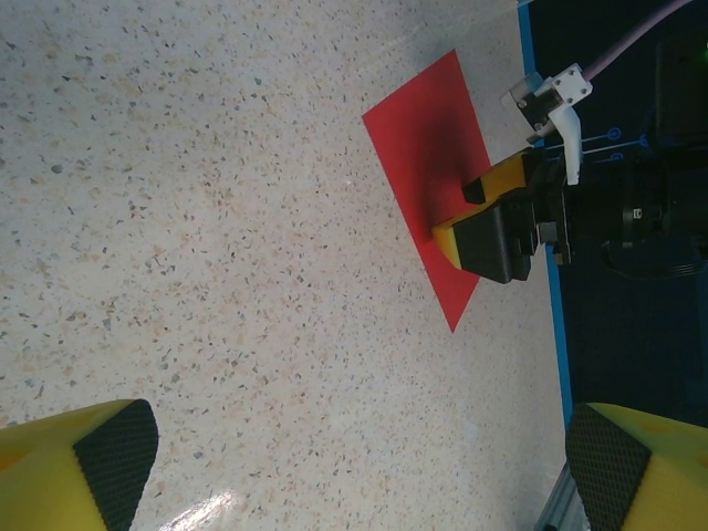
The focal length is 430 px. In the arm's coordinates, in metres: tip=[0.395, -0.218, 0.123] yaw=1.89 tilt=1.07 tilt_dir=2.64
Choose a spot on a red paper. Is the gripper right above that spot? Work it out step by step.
Red paper: at (424, 129)
Where the gripper would land: (125, 385)
Error right in the image ≈ 0.223 m
Error up in the image ≈ 0.192 m
Image right, in the arm's axes = (cos(yaw), sin(yaw)) = (cos(1.89), sin(1.89)) = (-0.314, 0.949)
Image up, in the arm's axes = (-sin(yaw), cos(yaw)) = (-0.949, -0.314)
Move = error right * image right + error up * image up = 0.223 * (-0.314, 0.949) + 0.192 * (-0.949, -0.314) = (-0.252, 0.151) m
New position = tip + move = (0.395, -0.218) + (-0.252, 0.151) = (0.143, -0.067) m
Length of the move = sqrt((-0.252)^2 + 0.151^2) = 0.294 m
Lined up (within 0.02 m)? 0.294 >= 0.02, so no
